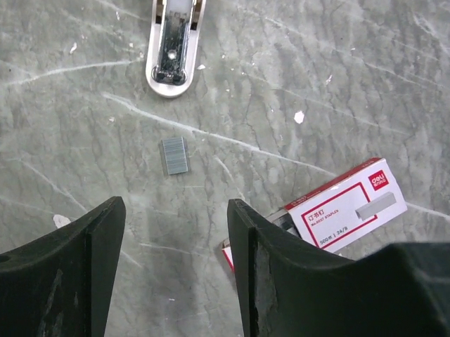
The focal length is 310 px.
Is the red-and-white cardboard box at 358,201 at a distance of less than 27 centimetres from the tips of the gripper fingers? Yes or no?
Yes
